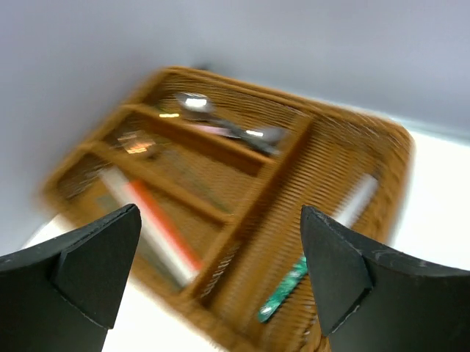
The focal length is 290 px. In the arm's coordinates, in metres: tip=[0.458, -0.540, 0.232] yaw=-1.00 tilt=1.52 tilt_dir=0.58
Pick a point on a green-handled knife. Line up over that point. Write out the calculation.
Green-handled knife: at (283, 290)
Going straight down, the gripper lands at: (258, 301)
Offset right in the picture ≈ 0.026 m
Offset up in the picture ≈ 0.008 m
Picture right, in the arm's axes = (cos(yaw), sin(yaw)) = (cos(-1.00), sin(-1.00)) = (0.540, -0.841)
Picture up, in the arm's axes = (-sin(yaw), cos(yaw)) = (0.841, 0.540)
Move = offset right · picture right + offset up · picture up = 0.026 · (0.540, -0.841) + 0.008 · (0.841, 0.540) = (0.021, -0.018) m
New position = tip + move = (0.458, -0.540) + (0.021, -0.018) = (0.479, -0.558) m
Length of the move = √(0.021² + (-0.018)²) = 0.028 m
Lined up already (within 0.02 m)? 0.028 ≥ 0.02, so no
